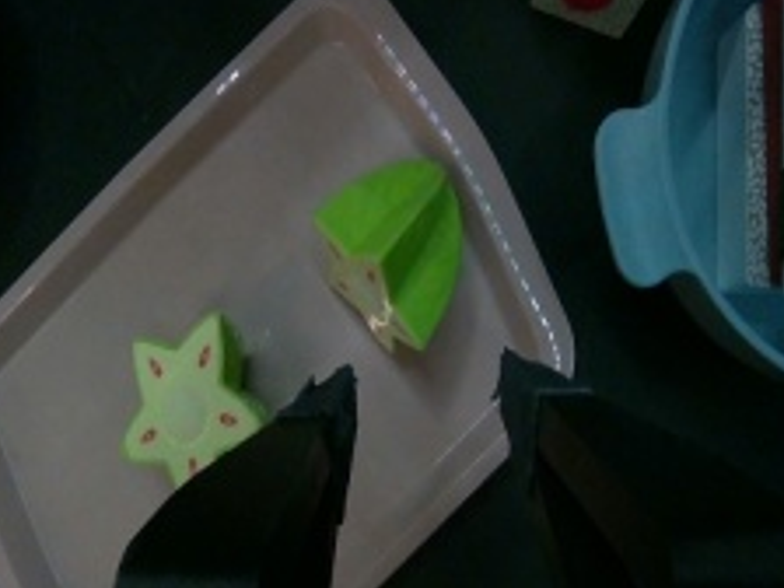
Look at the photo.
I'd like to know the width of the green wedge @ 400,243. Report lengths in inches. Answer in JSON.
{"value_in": 1.8}

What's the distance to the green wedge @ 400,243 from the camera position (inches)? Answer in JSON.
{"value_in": 6.6}

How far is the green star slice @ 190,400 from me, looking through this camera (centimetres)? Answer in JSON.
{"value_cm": 17.4}

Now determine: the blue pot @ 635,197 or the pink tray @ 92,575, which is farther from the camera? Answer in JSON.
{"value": "pink tray"}

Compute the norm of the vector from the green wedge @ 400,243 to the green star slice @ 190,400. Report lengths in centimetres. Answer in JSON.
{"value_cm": 7.6}

